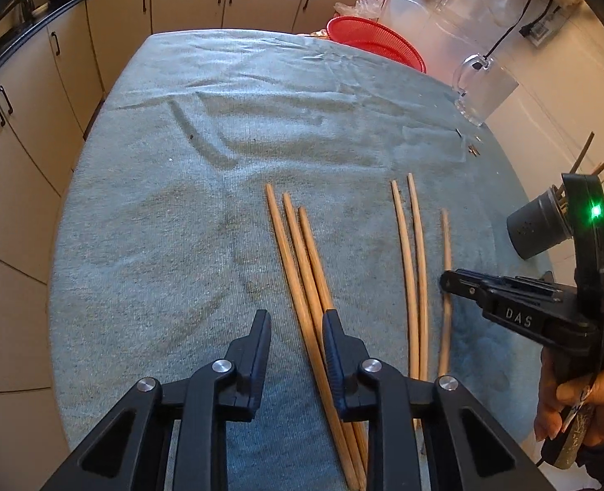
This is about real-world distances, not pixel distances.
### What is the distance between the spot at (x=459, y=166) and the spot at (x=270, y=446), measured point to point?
38.2 centimeters

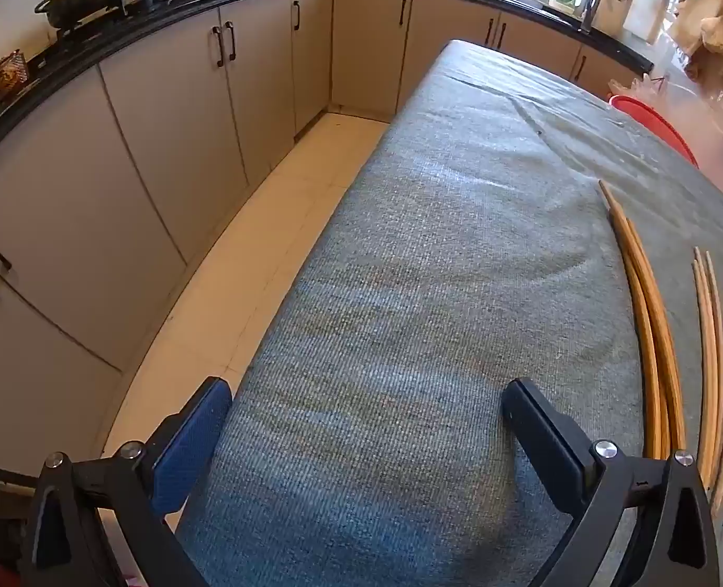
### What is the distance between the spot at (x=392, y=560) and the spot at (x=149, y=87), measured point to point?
83.1 centimeters

